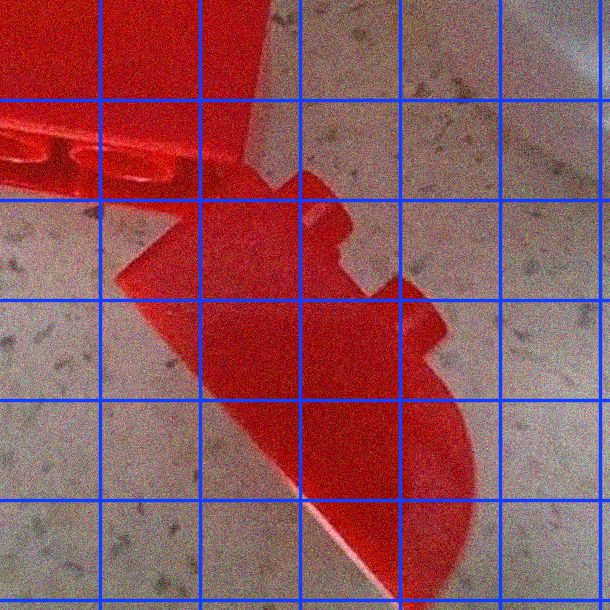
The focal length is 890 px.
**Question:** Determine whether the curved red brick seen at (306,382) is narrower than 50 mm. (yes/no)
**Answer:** Yes.

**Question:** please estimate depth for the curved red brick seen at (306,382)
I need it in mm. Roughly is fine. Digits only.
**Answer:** 92

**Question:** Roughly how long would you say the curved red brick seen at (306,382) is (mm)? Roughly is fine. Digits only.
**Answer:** 43

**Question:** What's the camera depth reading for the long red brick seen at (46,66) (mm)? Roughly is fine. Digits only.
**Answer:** 94

